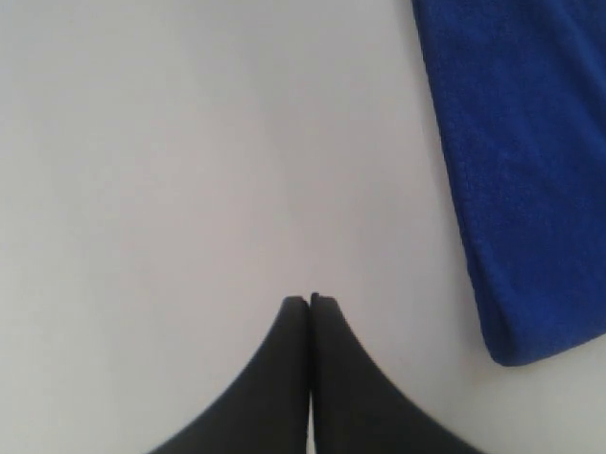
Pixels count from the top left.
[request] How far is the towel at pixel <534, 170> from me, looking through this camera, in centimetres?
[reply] 23.9cm
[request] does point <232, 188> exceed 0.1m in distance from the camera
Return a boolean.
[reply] True
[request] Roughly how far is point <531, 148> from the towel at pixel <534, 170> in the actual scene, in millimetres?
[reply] 11mm
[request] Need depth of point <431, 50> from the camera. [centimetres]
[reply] 22.0cm
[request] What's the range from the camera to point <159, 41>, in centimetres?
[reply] 18.3cm
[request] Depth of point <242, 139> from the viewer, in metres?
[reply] 0.193m
